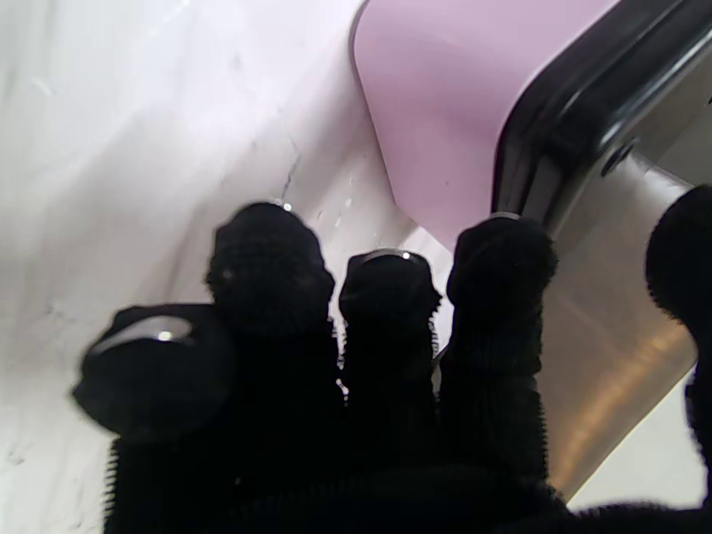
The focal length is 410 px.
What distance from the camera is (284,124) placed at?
132 millimetres

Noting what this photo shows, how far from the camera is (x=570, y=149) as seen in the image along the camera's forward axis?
94 millimetres

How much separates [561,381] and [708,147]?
33.2 centimetres

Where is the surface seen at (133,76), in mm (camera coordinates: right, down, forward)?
(-52, -45, 97)

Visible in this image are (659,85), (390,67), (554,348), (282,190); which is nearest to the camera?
(659,85)

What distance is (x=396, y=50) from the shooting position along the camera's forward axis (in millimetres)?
122

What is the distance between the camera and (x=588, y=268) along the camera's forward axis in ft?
1.473

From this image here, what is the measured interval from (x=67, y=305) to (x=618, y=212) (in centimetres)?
52.7

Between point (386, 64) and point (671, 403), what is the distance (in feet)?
1.438

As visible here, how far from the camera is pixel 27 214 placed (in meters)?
0.101

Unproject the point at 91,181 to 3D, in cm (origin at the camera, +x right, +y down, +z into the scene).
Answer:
(-6.7, -2.2, 10.6)

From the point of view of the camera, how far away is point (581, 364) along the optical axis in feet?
1.363

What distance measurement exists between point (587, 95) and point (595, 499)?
0.425m

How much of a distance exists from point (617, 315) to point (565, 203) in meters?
0.396

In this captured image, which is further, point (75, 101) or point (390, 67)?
point (390, 67)

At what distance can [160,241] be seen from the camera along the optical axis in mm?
130

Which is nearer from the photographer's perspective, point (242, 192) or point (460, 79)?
point (460, 79)

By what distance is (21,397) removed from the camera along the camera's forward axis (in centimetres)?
13.1

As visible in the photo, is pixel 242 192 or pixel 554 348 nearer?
pixel 242 192

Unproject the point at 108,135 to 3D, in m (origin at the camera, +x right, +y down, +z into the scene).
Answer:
(-0.060, -0.032, 0.102)

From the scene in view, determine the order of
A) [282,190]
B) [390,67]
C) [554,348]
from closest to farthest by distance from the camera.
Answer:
[390,67]
[282,190]
[554,348]

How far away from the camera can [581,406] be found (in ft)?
1.316

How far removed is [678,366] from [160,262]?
0.472 m
